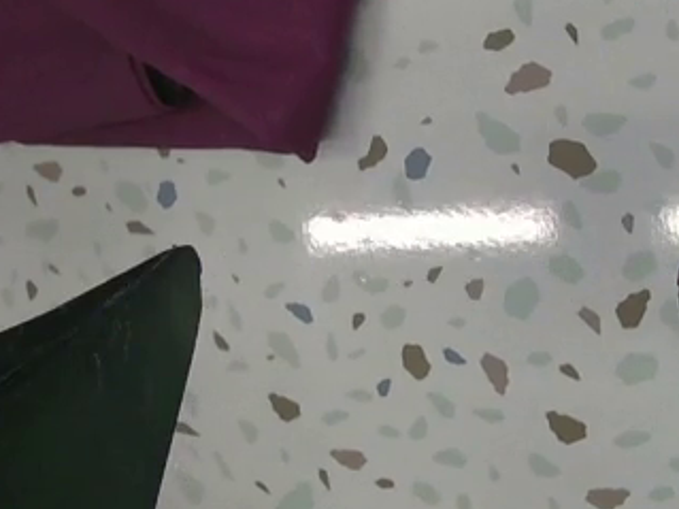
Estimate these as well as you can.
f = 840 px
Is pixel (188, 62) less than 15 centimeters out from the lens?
no
